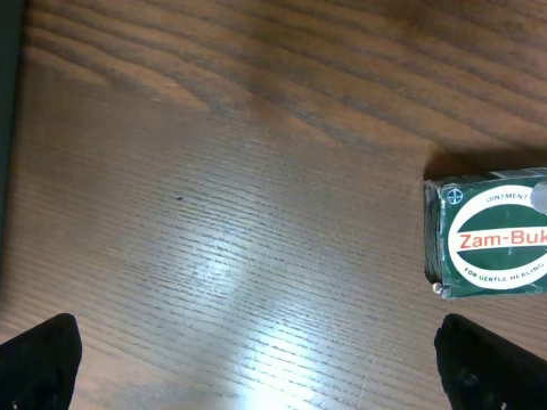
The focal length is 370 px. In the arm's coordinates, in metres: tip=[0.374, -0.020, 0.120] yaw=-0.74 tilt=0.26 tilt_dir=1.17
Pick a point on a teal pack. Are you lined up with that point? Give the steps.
Teal pack: pixel (498, 212)
Going straight down, the gripper lands at: (272, 217)
Offset right in the image ≈ 0.115 m
Offset up in the image ≈ 0.012 m
Image right, in the arm's axes = (cos(yaw), sin(yaw)) = (cos(-0.74), sin(-0.74)) = (0.738, -0.674)
Image up, in the arm's axes = (-sin(yaw), cos(yaw)) = (0.674, 0.738)
Move = offset right × image right + offset up × image up = 0.115 × (0.738, -0.674) + 0.012 × (0.674, 0.738) = (0.093, -0.069) m
New position = tip + move = (0.374, -0.020) + (0.093, -0.069) = (0.467, -0.089) m
Length of the move = √(0.093² + (-0.069)²) = 0.116 m
Lined up (within 0.02 m)? 0.116 ≥ 0.02, so no
